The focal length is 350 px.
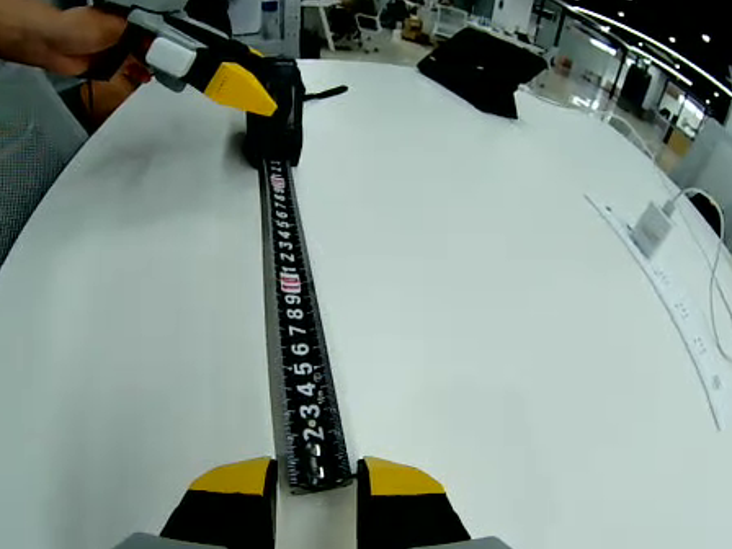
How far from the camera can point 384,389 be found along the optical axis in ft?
0.515

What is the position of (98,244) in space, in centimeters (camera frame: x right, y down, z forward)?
(-18.2, -2.3, 18.6)

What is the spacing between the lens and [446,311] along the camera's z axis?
195 millimetres

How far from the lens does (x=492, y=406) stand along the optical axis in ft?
0.523

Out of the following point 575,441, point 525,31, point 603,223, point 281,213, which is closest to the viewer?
point 575,441

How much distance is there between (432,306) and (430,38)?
17.457ft

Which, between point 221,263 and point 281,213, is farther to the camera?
point 281,213

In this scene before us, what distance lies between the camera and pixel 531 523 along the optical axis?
0.119m

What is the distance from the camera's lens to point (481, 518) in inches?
4.72

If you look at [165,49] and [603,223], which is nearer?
[165,49]

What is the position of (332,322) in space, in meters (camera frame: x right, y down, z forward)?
(-0.017, 0.025, 0.177)

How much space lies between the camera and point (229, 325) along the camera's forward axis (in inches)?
6.48

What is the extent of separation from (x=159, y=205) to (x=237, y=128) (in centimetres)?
14.2

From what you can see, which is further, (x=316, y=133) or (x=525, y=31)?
(x=525, y=31)

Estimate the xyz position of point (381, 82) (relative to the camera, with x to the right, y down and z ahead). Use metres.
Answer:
(0.033, -0.303, 0.487)

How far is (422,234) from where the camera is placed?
0.237 m

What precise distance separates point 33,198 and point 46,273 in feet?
0.538

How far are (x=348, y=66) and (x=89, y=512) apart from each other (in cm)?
67.3

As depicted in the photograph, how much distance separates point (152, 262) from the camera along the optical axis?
0.602 ft

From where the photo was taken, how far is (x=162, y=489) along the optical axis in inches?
4.11

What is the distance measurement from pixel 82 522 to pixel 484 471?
18.5 cm

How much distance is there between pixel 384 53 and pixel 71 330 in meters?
4.453

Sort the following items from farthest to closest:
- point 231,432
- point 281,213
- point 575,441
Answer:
point 281,213 > point 575,441 > point 231,432
